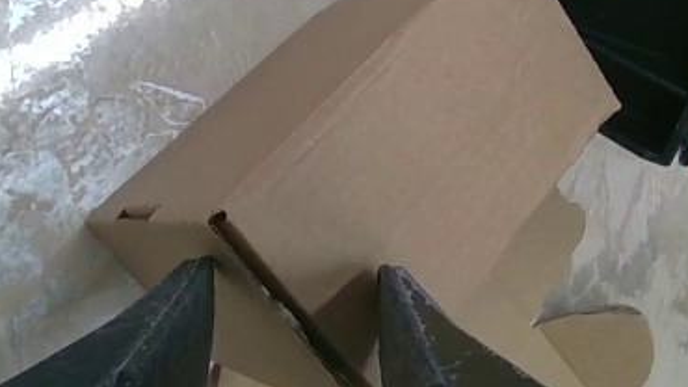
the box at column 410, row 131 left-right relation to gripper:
right
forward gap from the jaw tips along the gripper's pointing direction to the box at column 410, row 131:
3 centimeters
